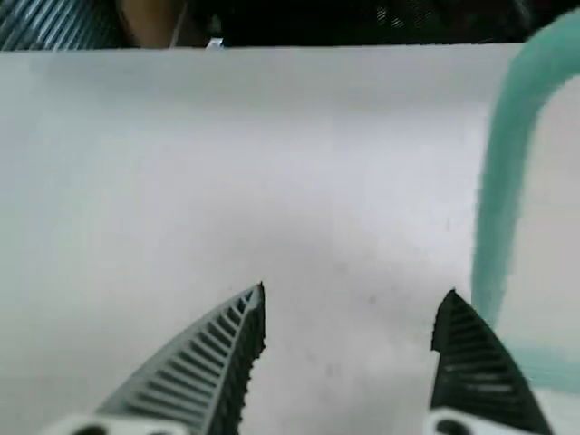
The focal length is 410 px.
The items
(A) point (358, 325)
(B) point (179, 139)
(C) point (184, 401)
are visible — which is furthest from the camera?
(B) point (179, 139)

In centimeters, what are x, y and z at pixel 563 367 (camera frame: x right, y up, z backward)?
(16.2, -8.9, -24.3)

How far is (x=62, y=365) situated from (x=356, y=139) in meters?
0.277

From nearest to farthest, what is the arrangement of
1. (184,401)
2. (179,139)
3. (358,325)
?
(184,401), (358,325), (179,139)

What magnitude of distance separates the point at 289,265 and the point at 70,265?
6.57 inches

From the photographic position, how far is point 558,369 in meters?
0.242

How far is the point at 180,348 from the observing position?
0.097 meters

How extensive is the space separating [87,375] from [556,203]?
1.139 ft

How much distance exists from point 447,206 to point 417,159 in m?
0.051

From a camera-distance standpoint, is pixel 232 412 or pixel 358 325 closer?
pixel 232 412

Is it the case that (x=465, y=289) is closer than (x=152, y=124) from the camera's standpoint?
Yes

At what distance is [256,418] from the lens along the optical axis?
23.5 centimetres

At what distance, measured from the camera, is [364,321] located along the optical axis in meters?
0.263

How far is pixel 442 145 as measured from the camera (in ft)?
1.135

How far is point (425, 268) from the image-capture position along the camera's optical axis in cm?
28.0

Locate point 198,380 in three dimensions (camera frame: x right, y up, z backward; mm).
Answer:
(-20, -36, -90)

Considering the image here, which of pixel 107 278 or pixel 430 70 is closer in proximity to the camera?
pixel 107 278

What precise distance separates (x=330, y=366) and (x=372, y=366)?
0.98 inches

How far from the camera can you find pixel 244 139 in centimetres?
36.9

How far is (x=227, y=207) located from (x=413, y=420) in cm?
19.6

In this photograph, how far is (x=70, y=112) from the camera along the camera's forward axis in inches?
16.26

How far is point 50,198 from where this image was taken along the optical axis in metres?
0.354

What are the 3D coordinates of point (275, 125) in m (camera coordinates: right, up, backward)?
(-0.013, 0.085, -0.375)
